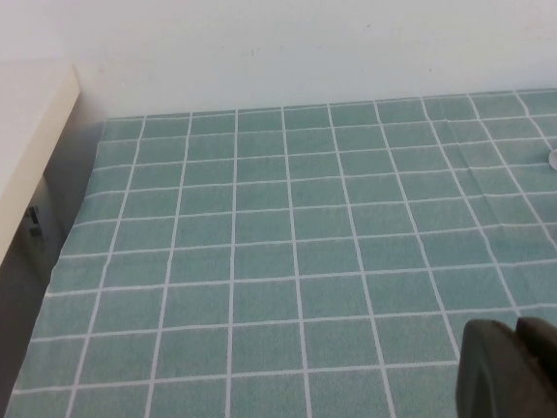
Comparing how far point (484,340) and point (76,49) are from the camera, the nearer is point (484,340).
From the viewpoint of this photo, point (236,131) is 23in away.
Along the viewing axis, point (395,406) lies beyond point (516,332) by 9in.
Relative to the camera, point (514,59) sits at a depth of 24in.
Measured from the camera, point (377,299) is 16in away.
